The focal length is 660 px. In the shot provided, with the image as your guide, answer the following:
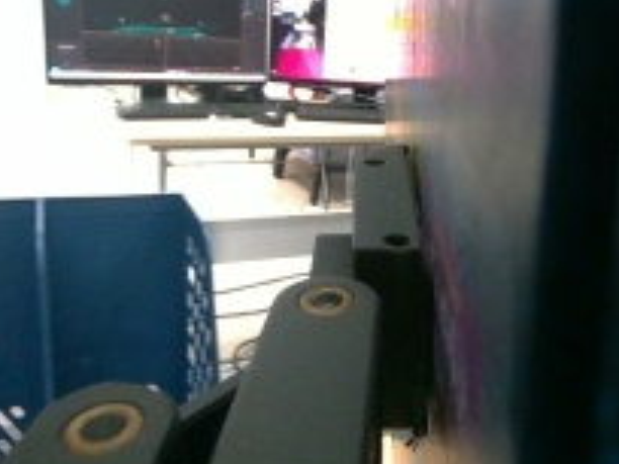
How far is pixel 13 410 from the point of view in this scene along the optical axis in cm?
44.0

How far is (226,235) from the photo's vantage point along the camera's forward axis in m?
2.050

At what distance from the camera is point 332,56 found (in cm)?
204.6

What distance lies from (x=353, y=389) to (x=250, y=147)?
5.200ft

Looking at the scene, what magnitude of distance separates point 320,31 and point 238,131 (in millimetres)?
552

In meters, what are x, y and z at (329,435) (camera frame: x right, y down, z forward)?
(0.002, 0.019, 0.062)

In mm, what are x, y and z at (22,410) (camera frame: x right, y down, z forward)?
(-177, 112, 442)

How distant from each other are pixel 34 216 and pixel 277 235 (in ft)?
5.647

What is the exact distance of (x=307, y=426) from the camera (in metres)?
0.063

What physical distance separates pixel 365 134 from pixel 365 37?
448mm

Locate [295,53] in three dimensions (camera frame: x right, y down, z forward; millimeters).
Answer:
(-35, -554, 2042)

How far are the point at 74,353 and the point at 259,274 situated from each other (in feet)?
7.061

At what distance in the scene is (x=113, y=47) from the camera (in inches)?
69.87

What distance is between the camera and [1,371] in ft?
1.410

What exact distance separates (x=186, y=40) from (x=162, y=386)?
1.570m

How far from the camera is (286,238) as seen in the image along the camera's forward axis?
2145 millimetres

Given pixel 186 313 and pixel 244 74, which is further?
pixel 244 74

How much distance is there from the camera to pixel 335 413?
6.5 cm

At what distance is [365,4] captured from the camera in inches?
78.82
